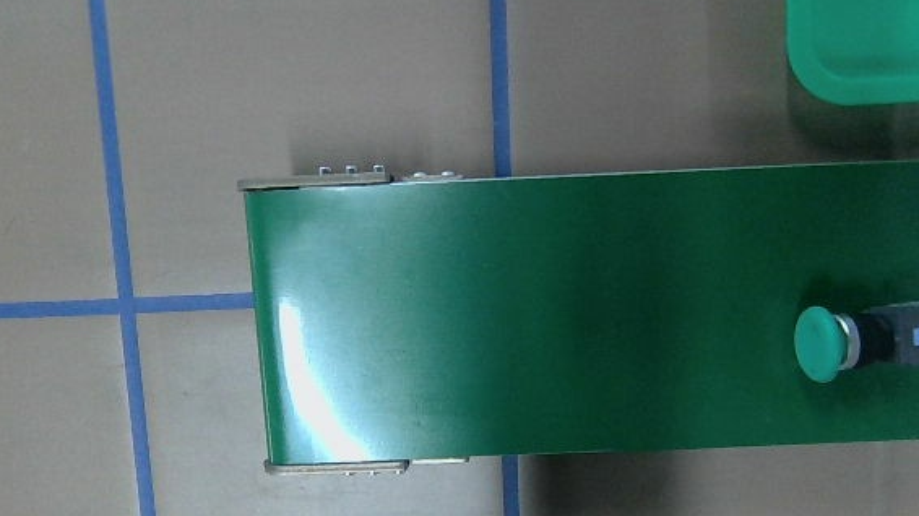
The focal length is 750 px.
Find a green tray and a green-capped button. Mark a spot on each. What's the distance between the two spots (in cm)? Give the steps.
Green tray: at (872, 38), depth ≈ 44.9 cm
Green-capped button: at (822, 343), depth ≈ 37.8 cm
Offset in the image plane ≈ 19.5 cm
Depth offset = 44.9 − 37.8 = 7.1 cm
Straight-line distance = √(offset in the image plane² + depth offset²) = √(19.5² + 7.1²) = 20.8 cm
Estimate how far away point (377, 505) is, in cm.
49.7
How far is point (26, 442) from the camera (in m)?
0.493
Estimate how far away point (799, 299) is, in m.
0.401
